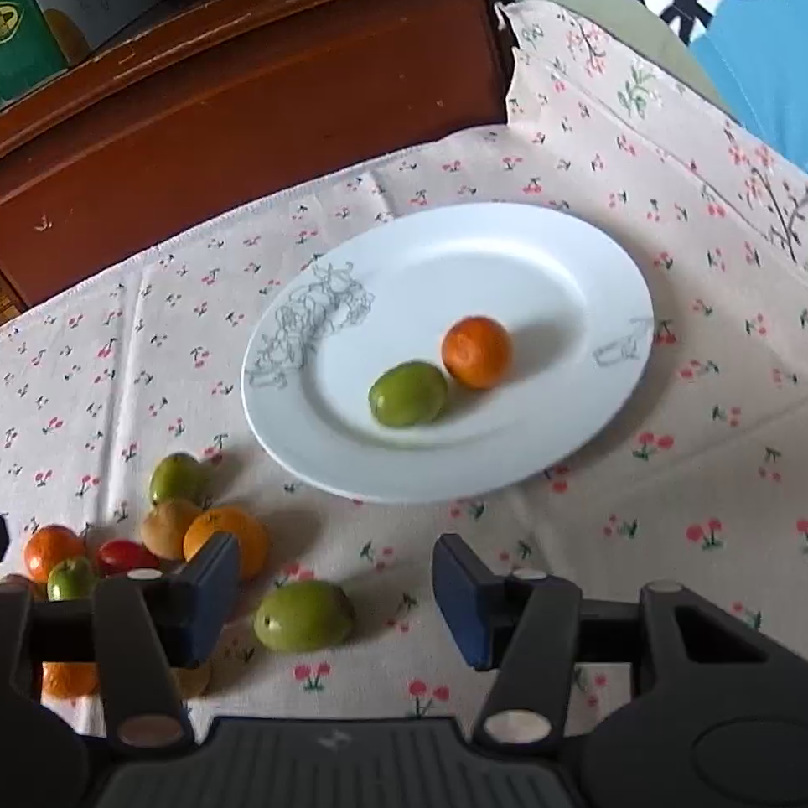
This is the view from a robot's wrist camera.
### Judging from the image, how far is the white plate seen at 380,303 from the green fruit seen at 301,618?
185 mm.

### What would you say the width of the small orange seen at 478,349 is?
31 mm.

